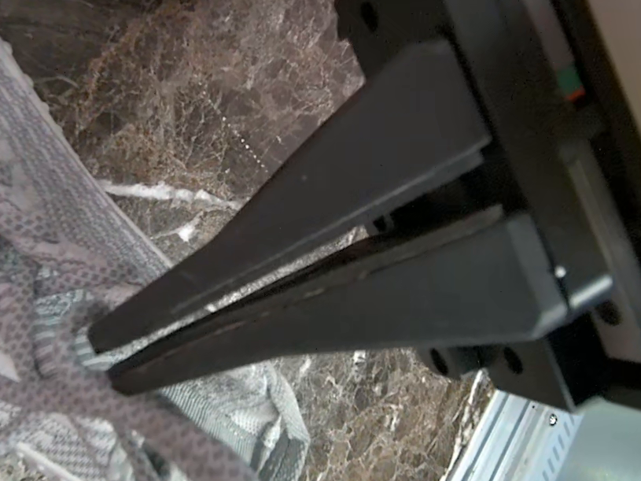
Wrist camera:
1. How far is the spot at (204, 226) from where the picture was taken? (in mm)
219
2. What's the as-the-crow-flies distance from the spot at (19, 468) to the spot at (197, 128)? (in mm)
136
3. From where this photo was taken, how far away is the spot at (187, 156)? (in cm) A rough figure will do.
21
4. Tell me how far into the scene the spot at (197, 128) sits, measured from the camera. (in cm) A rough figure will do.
22
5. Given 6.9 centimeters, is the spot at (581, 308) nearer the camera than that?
No.
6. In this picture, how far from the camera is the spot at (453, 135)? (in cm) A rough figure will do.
9
